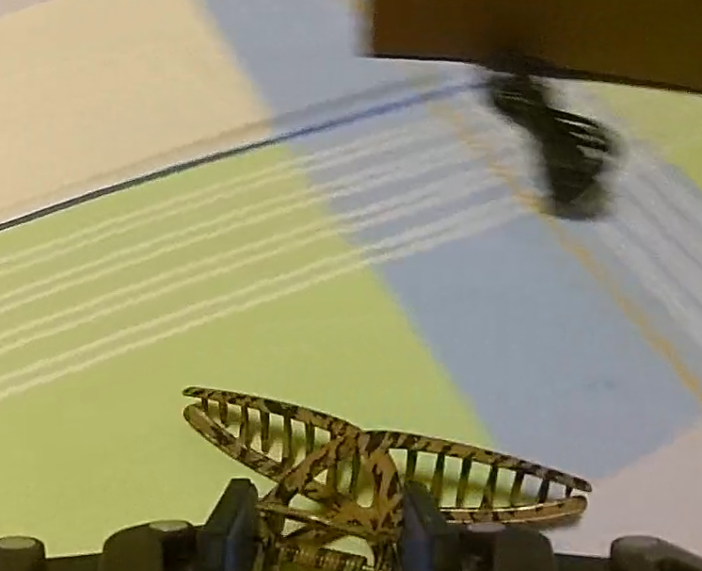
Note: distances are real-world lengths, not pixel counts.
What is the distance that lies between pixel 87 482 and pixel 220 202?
4.72 inches

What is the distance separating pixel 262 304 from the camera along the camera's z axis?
0.24 metres

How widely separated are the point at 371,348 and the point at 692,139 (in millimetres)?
198

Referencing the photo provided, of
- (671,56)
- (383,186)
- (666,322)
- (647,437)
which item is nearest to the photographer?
(647,437)

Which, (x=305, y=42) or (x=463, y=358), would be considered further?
(x=305, y=42)

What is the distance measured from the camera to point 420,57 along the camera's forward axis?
1.082ft

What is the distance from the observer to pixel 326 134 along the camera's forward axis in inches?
11.58

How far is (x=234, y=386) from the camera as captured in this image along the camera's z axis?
217 millimetres

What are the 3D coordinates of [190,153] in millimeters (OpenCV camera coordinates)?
(-66, -55, 285)

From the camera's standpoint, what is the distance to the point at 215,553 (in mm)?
104

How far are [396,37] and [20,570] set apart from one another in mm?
292

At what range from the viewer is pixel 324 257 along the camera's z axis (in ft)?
0.83

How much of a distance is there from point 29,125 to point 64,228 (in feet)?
0.25

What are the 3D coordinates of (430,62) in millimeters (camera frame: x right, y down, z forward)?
(39, -109, 332)

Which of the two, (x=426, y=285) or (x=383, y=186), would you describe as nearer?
(x=426, y=285)

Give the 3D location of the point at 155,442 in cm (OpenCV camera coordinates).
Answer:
(-5.9, 4.7, 20.4)

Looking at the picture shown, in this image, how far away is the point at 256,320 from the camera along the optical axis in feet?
0.77

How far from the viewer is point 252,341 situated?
0.750 ft

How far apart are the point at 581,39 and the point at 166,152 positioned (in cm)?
19.9

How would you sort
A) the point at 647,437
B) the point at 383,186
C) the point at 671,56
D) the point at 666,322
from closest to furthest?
the point at 647,437 < the point at 666,322 < the point at 383,186 < the point at 671,56

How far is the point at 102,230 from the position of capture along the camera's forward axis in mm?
257

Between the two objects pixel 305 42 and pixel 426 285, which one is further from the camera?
pixel 305 42

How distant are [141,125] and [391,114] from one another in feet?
0.36
